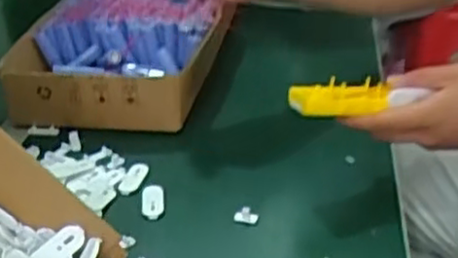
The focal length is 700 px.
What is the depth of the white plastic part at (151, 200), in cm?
65.0
